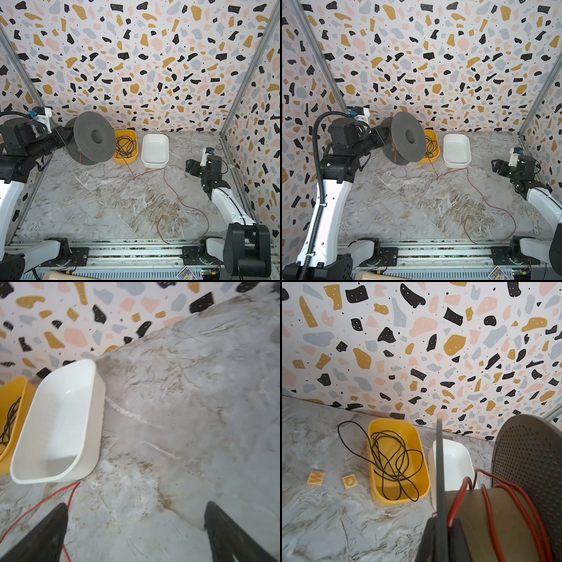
More than 0.3 m between the camera and the yellow tub at pixel (393, 491)? True or false?
true
What's the camera depth reading for the point at (399, 446), in m? A rough figure will do. Use a full sentence.
The point at (399, 446) appears at a camera distance of 0.62 m.
Estimate the depth separation of the point at (398, 518) relative to the point at (285, 524). I need it in m. A rough figure will do. Use a full sentence.
The point at (398, 518) is farther from the camera than the point at (285, 524) by 0.09 m.
How far off is the yellow tub at pixel (393, 491) from the point at (285, 524), in m? A rough figure will do. Use a full sentence.
The estimated distance from the yellow tub at pixel (393, 491) to the point at (285, 524) is 0.23 m.
How far is the point at (398, 518) located from the point at (284, 513), in m? A rough figure will do. Use a full sentence.
From the point at (398, 518) to the point at (284, 513) it is 0.24 m.
Say which is more distant from the camera: the point at (311, 380) or the point at (284, 513). Use a full sentence.
Measured from the camera, the farther of the point at (311, 380) and the point at (284, 513) is the point at (311, 380).
Give the depth of the point at (443, 412) relative to the camera. I need it in m. A rough figure will do. Use a full sentence.
From the viewpoint of this photo, the point at (443, 412) is 0.72 m away.
